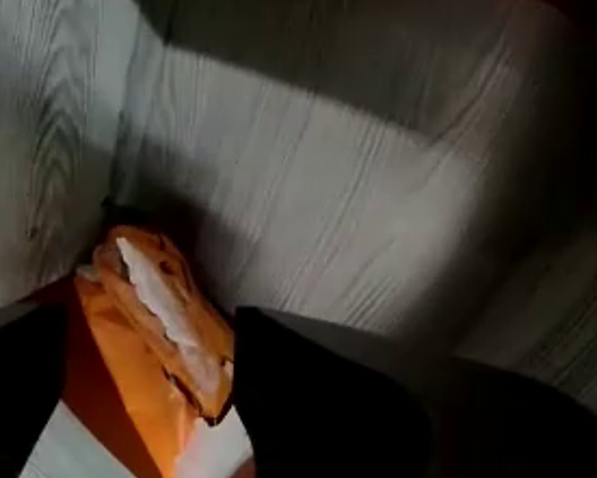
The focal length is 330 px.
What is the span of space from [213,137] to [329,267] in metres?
0.11

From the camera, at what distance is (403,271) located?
0.21 metres

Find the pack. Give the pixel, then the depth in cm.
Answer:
[165, 310], 15.5 cm

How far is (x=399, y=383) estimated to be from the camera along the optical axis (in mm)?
62

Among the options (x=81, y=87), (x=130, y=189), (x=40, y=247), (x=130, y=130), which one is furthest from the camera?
(x=130, y=189)

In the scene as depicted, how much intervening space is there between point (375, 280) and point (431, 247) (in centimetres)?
3.8

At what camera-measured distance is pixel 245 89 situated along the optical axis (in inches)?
7.16

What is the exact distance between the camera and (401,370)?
0.217 feet

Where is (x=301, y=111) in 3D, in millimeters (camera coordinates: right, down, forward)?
(5, -70, 181)

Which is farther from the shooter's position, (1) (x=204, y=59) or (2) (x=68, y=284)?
(2) (x=68, y=284)

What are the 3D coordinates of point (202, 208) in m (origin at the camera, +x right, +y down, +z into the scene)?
(-0.067, -0.020, 0.230)

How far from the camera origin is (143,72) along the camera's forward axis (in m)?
0.18

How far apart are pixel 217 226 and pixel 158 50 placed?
13.1 cm

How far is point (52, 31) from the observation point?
0.10 metres

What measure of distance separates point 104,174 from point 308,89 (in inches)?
5.86

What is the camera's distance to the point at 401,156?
17.9 cm

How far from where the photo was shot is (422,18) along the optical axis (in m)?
0.14

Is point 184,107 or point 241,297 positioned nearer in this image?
point 184,107
